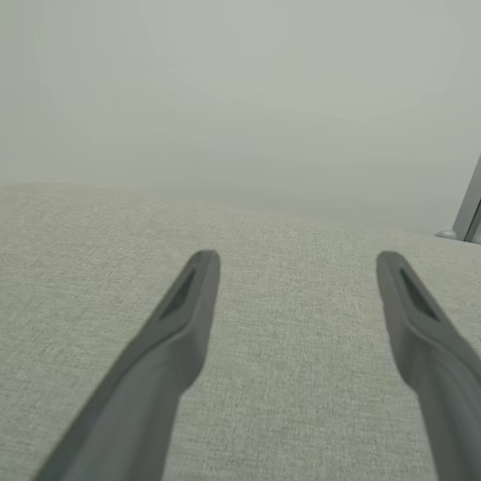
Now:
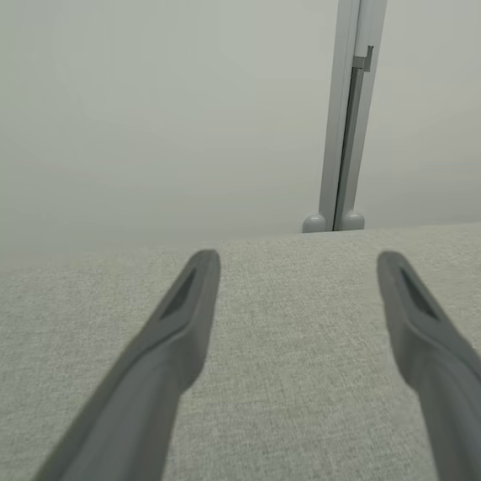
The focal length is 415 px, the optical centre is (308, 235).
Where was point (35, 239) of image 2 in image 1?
[219, 196]
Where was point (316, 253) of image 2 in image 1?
[468, 253]
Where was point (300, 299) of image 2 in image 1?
[456, 281]
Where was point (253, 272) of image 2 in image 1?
[418, 253]
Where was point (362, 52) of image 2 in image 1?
out of view
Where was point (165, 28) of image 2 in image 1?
[366, 47]
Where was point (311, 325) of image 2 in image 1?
[465, 301]
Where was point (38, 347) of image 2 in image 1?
[274, 263]
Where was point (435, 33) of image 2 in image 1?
out of view
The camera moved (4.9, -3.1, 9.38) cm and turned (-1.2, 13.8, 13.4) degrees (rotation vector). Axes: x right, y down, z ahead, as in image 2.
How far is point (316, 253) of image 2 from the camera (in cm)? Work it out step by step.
Same point in image 1: (468, 253)
Lens distortion: small
Corrected for the turn = (468, 253) rotated by (1.2, -13.8, -13.4) degrees = (361, 219)
Parallax in x = 361 - 316 = 45 px
Pixels from centre = 361 - 308 = 53 px
Depth = (focal length * move right - pixels from centre * move ahead) / parallax = (415 * 4.9 - 53 * 9.38) / 45 = (2033.5 - 497.14) / 45 = 1536.36 / 45 = 34.1 cm
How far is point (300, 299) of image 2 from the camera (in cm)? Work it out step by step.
Same point in image 1: (456, 281)
Lens distortion: small
Corrected for the turn = (456, 281) rotated by (1.2, -13.8, -13.4) degrees = (356, 248)
Parallax in x = 356 - 300 = 56 px
Pixels from centre = 356 - 308 = 48 px
Depth = (focal length * move right - pixels from centre * move ahead) / parallax = (415 * 4.9 - 48 * 9.38) / 56 = (2033.5 - 450.24) / 56 = 1583.26 / 56 = 28.3 cm
